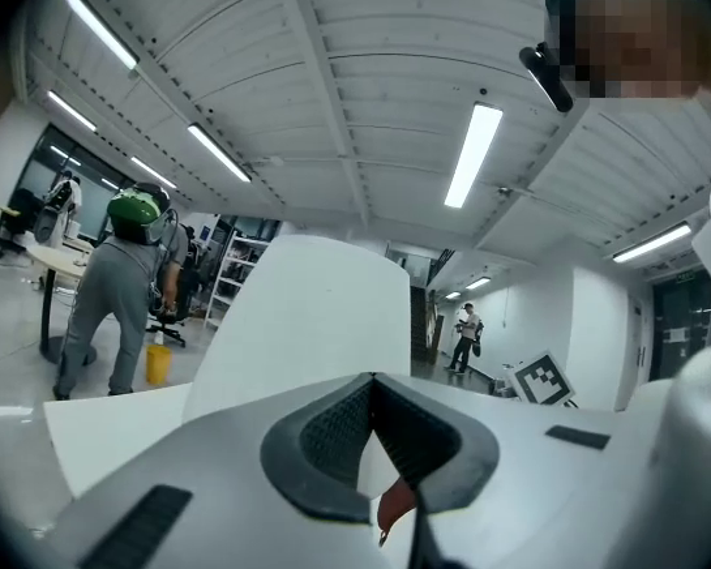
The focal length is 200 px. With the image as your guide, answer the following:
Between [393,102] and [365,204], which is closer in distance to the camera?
[393,102]

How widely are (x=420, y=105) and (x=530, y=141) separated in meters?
1.072

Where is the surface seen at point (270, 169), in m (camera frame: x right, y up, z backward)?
(-1.436, 1.909, -2.869)

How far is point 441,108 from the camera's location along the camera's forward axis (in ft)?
4.151

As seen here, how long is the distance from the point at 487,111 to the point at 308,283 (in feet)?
5.170

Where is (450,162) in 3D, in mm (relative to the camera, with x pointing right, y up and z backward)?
(1043, 1358, -1816)

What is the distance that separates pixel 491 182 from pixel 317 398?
2618 mm

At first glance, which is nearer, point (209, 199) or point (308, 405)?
point (308, 405)

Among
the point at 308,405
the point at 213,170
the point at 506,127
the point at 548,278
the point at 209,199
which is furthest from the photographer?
the point at 209,199

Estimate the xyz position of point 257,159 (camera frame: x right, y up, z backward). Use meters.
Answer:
(-1.421, 1.763, -2.380)

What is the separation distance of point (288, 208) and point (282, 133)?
2065 mm

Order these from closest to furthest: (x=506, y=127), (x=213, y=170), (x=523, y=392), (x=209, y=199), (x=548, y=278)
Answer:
1. (x=523, y=392)
2. (x=506, y=127)
3. (x=548, y=278)
4. (x=213, y=170)
5. (x=209, y=199)

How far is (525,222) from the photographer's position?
215.7cm

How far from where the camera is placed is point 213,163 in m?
2.853

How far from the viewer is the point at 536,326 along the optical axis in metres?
2.407

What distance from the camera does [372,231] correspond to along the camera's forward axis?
11.695ft

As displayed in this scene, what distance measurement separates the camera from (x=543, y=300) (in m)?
2.369

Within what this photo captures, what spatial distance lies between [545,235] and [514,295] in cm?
146.8

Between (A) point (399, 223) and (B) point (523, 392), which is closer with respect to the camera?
(B) point (523, 392)

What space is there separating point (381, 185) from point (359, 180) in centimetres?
33.3

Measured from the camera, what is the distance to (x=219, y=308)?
4323 millimetres

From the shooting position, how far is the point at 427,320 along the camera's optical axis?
17.990ft

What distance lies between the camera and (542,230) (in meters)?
2.116
